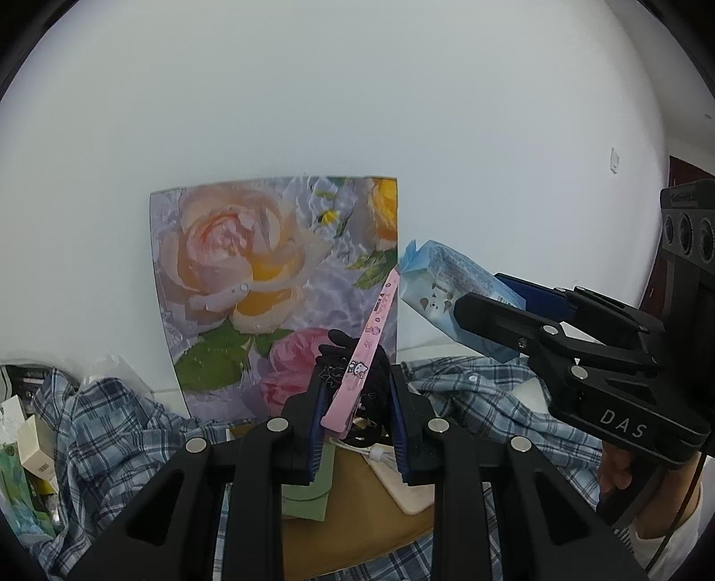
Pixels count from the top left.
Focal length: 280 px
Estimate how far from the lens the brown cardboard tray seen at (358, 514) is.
I'd estimate 23 cm.

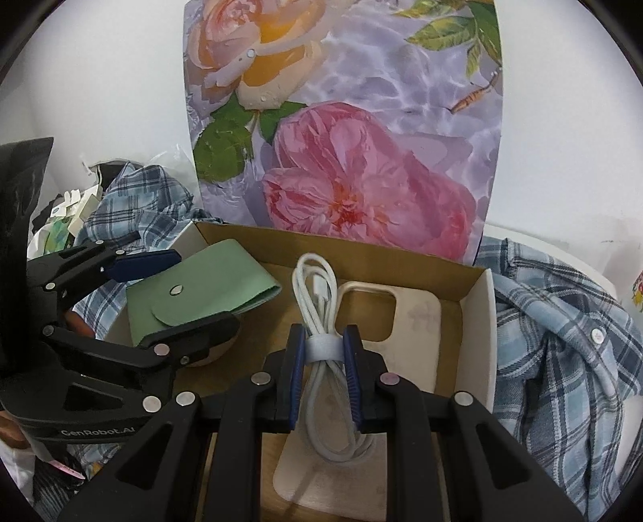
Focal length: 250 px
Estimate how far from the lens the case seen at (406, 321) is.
I'd estimate 14 cm.

